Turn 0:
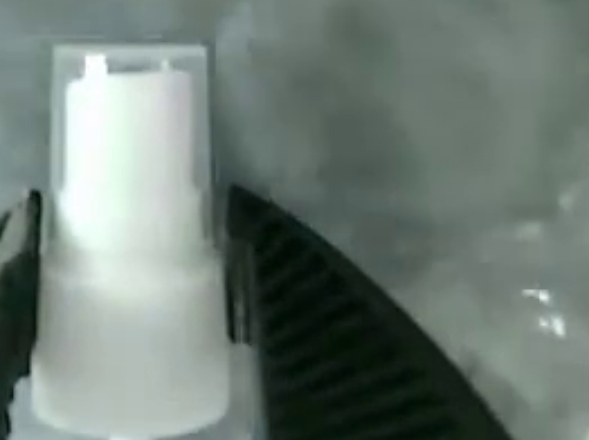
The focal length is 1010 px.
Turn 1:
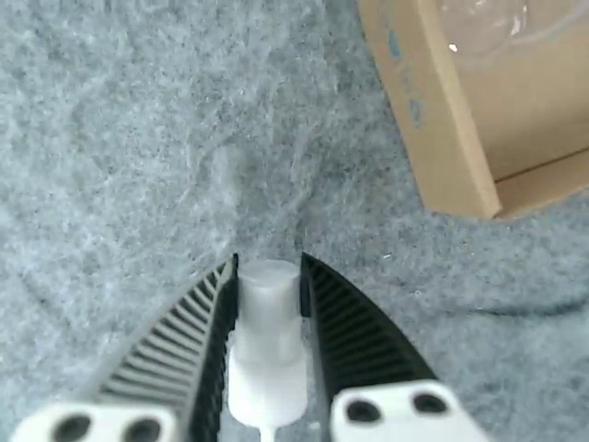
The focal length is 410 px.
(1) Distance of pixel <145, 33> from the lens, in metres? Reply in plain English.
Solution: It's about 0.162 m away.
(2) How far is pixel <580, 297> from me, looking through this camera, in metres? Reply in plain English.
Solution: Depth: 0.167 m.
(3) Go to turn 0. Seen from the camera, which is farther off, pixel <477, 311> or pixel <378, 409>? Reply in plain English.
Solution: The farther one is pixel <477, 311>.
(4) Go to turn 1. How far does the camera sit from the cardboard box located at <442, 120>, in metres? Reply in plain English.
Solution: The cardboard box located at <442, 120> sits about 0.124 m away.
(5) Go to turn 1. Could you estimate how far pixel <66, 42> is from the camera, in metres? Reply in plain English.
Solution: 0.163 m, roughly.
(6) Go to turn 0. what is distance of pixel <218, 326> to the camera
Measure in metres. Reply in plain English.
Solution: That's 0.124 m.
